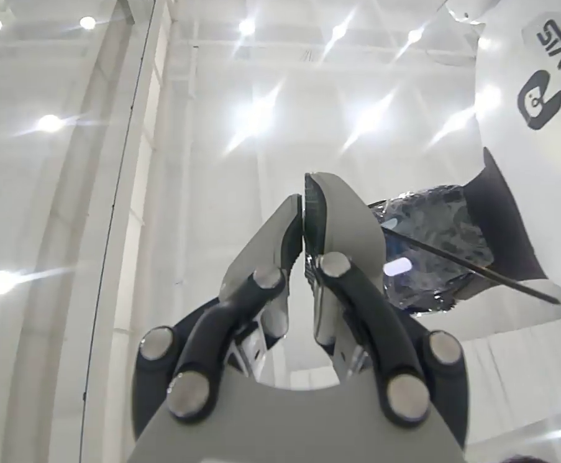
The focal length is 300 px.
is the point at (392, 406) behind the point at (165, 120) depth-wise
no

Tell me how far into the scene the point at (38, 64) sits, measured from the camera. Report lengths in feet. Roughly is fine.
That's 10 feet.

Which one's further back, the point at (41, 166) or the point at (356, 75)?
My answer is the point at (356, 75).

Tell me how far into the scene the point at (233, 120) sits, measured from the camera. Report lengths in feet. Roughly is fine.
Roughly 12 feet from the viewpoint.

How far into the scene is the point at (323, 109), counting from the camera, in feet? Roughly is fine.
About 12 feet.

